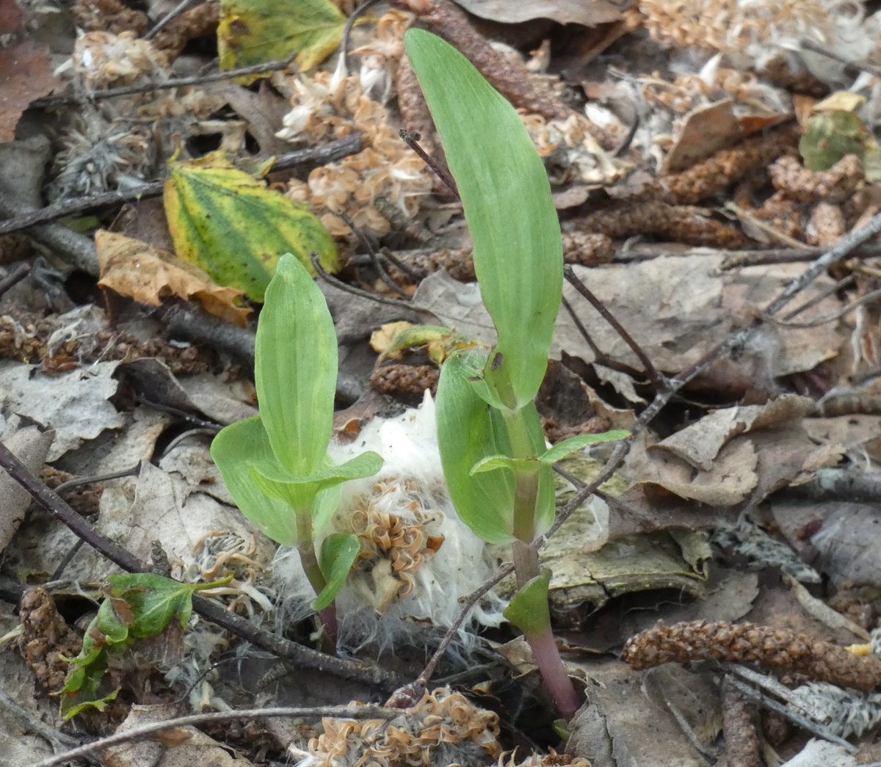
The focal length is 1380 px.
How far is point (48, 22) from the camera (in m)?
0.390
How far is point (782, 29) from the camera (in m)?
0.421
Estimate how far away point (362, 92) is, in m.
0.388
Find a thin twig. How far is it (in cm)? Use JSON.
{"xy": [163, 86], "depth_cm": 36.9}
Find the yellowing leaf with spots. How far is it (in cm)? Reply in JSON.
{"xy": [238, 225], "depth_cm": 34.8}
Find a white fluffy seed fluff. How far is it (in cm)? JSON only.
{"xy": [401, 542], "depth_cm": 27.9}
